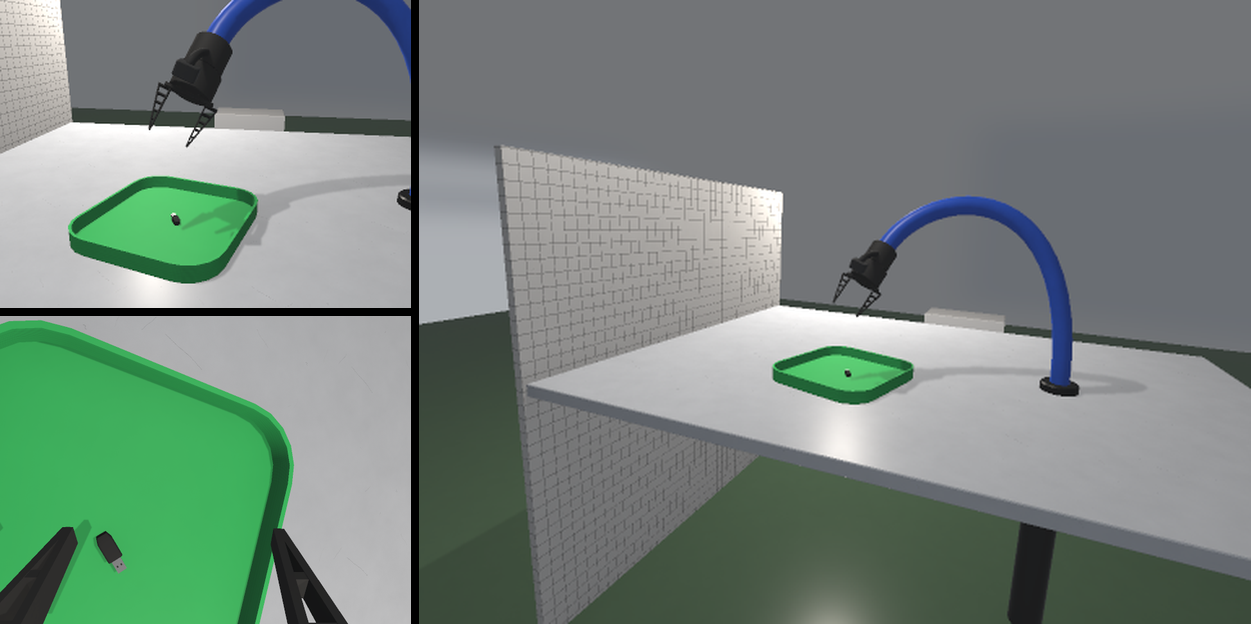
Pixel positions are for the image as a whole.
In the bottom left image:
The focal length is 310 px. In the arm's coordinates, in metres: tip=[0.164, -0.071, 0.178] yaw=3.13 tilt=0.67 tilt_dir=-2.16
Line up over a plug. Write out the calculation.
Plug: pixel (110, 551)
Where the gripper would land if it went straight down: (108, 488)
Gap right in the picture ≈ 0.001 m
Gap up in the picture ≈ -0.051 m
Picture right, in the arm's axes = (cos(yaw), sin(yaw)) = (cos(3.13), sin(3.13)) = (-1.000, 0.012)
Picture up, in the arm's axes = (-sin(yaw), cos(yaw)) = (-0.012, -1.000)
Move = gap right · picture right + gap up · picture up = 0.001 · (-1.000, 0.012) + (-0.051) · (-0.012, -1.000) = (0.000, 0.051) m
Goal = tip + move = (0.164, -0.071) + (0.000, 0.051) = (0.164, -0.020) m
Distance to move = √(0.000² + 0.051²) = 0.051 m
Lined up before the move (within 0.02 m)? 0.051 ≥ 0.02, so no
